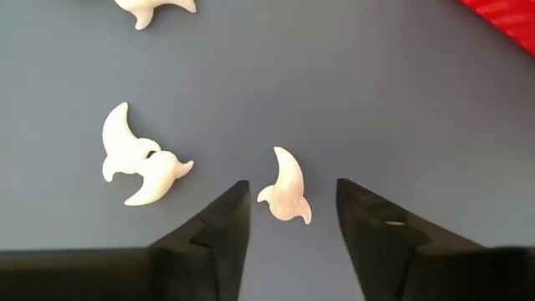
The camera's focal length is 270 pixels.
How far is the red basket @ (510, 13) from my fingertips? No need to be exact. Reply in plain English. -> About 4 inches from the red basket.
